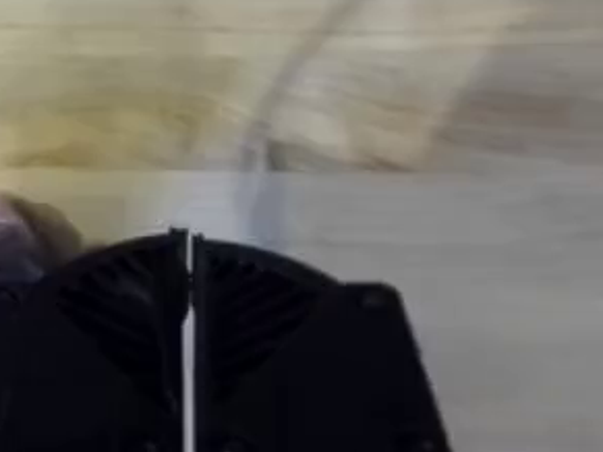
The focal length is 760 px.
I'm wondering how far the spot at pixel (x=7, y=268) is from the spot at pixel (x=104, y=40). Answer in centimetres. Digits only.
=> 10.2
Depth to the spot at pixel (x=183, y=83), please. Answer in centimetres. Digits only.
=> 30.2
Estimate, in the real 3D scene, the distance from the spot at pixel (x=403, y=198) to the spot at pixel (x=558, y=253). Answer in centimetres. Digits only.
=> 5.8
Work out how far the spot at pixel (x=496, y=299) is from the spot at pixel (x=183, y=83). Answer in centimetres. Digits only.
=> 14.6
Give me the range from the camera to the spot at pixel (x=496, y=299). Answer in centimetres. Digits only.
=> 30.0
